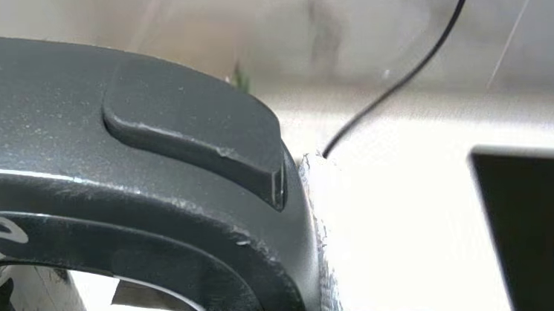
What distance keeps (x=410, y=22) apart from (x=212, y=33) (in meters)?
0.23

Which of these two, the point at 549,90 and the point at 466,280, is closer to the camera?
the point at 466,280

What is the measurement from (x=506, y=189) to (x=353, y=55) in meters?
0.24

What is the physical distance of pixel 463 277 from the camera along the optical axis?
517 millimetres

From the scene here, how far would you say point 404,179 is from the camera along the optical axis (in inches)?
24.24

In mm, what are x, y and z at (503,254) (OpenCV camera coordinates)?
(237, 107, 537)

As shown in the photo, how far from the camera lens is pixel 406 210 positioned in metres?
0.58

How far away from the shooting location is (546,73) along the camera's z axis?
2.100 feet

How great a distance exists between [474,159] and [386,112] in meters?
0.12

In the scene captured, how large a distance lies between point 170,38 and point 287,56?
148mm

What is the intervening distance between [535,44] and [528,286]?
11.11 inches

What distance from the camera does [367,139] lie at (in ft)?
2.18

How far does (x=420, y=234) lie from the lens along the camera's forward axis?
1.828 feet

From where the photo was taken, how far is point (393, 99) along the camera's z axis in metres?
0.67

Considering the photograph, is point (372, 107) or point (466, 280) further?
point (372, 107)

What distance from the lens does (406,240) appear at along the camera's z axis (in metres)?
0.55

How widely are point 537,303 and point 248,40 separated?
0.43 meters

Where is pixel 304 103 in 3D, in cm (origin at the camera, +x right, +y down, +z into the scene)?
(3.3, -6.6, 64.9)

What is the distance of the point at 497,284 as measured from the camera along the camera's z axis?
51.2 centimetres

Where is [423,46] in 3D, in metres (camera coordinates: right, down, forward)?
(0.170, -0.127, 0.614)
